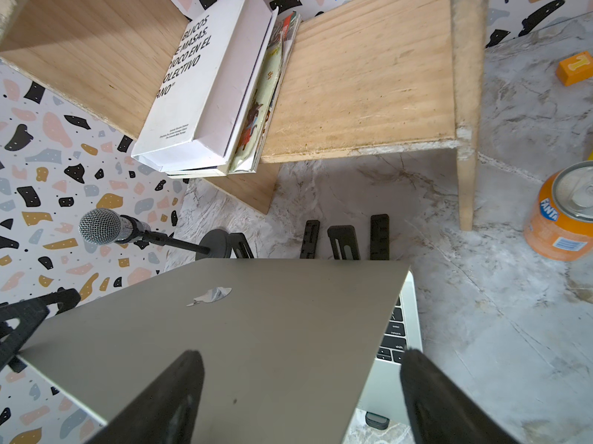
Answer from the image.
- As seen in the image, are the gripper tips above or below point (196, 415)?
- above
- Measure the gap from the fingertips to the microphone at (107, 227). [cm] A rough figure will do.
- 40cm
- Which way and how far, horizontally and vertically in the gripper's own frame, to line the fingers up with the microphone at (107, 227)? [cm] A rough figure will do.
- 29cm left / 8cm down
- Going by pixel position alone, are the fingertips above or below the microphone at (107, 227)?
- below
